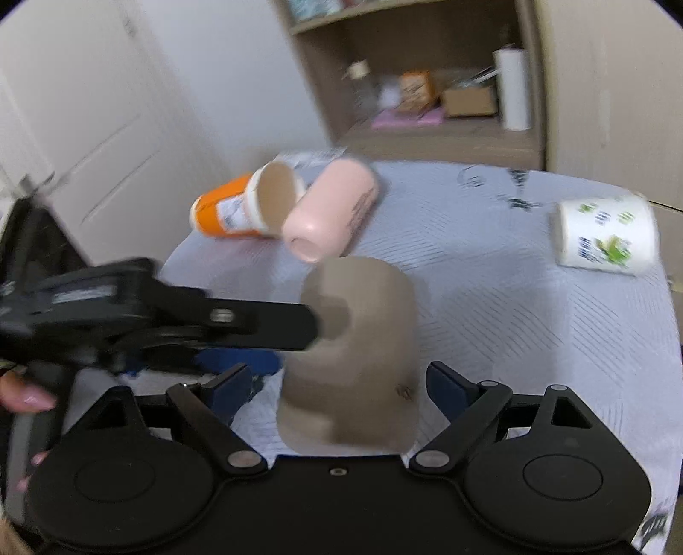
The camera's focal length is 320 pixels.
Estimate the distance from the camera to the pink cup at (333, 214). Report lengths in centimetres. Around 27.0 centimeters
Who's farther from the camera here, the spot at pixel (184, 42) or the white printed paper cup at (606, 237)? The spot at pixel (184, 42)
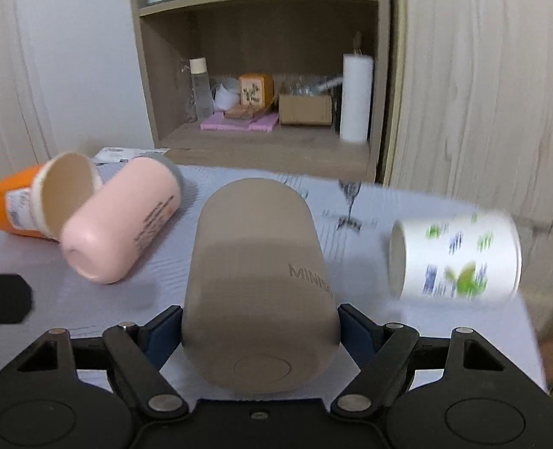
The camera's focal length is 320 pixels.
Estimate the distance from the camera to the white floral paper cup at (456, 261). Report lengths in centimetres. Around 17.4 centimeters
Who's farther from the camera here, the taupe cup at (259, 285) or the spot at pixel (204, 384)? The spot at pixel (204, 384)
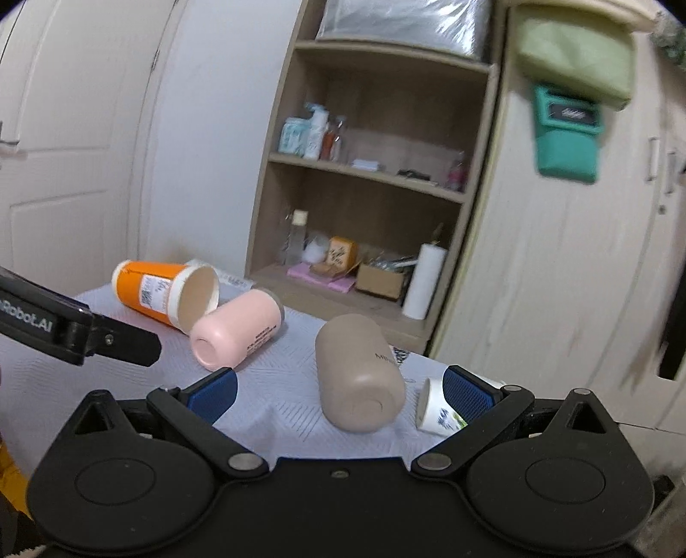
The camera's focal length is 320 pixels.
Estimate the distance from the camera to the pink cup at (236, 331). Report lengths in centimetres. Around 29.8 centimeters
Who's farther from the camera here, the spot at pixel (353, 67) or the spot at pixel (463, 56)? The spot at pixel (353, 67)
